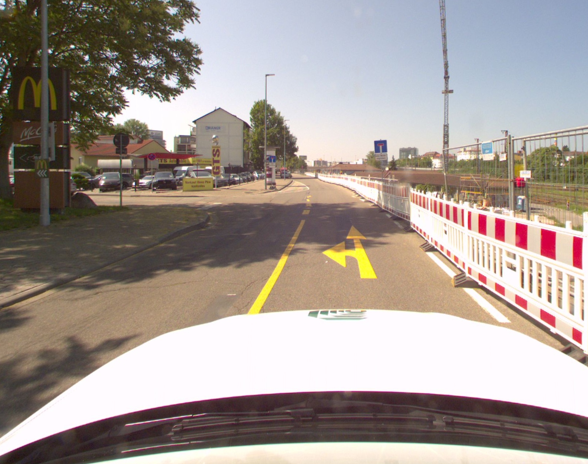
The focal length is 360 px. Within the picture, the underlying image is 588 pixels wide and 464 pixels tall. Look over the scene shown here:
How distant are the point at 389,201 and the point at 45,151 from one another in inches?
426

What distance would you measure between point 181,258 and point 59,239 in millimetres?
3321

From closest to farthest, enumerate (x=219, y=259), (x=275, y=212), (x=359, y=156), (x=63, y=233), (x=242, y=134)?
(x=219, y=259) < (x=63, y=233) < (x=275, y=212) < (x=359, y=156) < (x=242, y=134)

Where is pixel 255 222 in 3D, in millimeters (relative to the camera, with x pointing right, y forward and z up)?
(-1203, 11887, 341)

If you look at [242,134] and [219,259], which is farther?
[242,134]

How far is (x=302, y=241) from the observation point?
8.34 m

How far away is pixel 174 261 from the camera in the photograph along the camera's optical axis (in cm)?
709

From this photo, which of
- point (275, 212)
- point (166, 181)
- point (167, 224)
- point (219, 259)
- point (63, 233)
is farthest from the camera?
point (166, 181)

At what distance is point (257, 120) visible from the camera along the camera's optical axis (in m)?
76.2

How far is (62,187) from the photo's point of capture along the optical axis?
11464 mm

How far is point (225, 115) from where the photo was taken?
7719 cm

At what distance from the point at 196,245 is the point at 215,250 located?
96cm

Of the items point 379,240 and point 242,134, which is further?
point 242,134

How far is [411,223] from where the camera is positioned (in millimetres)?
8922

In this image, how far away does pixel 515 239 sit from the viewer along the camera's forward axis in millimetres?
3639

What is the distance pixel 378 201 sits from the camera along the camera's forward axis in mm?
14740

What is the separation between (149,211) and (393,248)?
10244 mm

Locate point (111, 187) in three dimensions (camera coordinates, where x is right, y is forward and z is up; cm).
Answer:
(-1575, 3306, 405)

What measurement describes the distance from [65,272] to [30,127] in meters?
7.37

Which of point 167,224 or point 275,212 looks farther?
point 275,212

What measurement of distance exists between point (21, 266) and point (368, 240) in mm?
6319

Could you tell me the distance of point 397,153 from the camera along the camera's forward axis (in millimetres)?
15953

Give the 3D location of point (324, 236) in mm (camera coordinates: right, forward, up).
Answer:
(782, 8709, -91)
